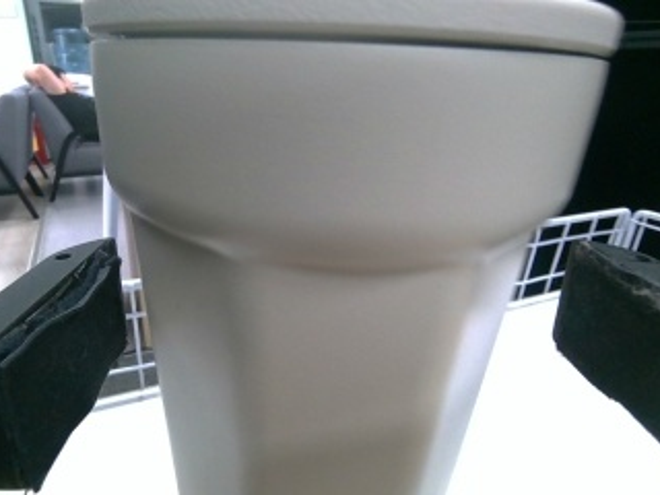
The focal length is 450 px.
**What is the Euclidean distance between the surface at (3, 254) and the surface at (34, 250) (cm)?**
A straight line from the surface at (3, 254) to the surface at (34, 250) would be 15 cm long.

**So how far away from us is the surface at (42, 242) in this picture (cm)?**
The distance from the camera to the surface at (42, 242) is 253 cm.

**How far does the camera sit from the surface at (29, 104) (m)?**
Seen from the camera, the surface at (29, 104) lies at a depth of 2.93 m.

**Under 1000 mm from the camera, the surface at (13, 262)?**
No.

